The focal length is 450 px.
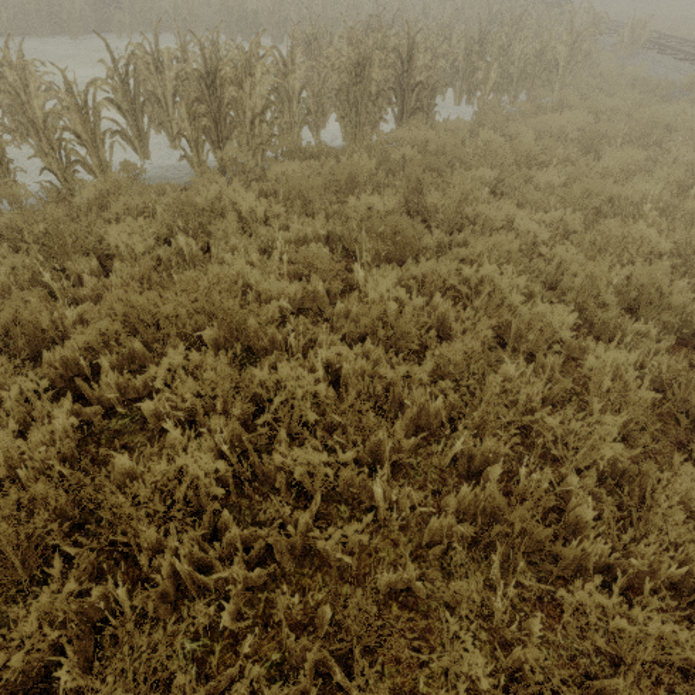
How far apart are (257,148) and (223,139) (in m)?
0.72

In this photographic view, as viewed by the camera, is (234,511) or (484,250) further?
(484,250)

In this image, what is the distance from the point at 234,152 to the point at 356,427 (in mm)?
5166

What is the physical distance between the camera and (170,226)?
542 centimetres

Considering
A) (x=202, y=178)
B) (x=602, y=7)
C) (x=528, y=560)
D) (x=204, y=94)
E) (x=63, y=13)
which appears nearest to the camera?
(x=528, y=560)

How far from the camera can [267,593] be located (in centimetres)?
273

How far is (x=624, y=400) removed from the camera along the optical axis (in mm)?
3895

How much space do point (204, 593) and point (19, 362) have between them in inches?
99.0

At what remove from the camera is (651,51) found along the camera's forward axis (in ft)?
49.1

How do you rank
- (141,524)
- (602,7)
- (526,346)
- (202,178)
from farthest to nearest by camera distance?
(602,7)
(202,178)
(526,346)
(141,524)

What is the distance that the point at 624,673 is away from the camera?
2536 mm

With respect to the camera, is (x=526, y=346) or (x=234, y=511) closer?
(x=234, y=511)

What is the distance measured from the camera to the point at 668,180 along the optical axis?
6.99 metres

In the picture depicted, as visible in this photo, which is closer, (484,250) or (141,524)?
(141,524)

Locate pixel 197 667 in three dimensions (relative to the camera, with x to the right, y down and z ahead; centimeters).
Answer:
(-79, 167, 244)

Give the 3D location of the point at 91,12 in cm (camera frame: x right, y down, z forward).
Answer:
(-1157, -1515, 1940)

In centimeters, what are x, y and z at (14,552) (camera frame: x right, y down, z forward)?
(-189, 116, 257)

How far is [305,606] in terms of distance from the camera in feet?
8.82

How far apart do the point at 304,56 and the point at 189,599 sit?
1229 centimetres

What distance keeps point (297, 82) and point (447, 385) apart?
6.91 m

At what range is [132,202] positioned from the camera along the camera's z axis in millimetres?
5530

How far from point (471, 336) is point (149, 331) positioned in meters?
2.86

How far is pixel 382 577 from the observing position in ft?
8.80
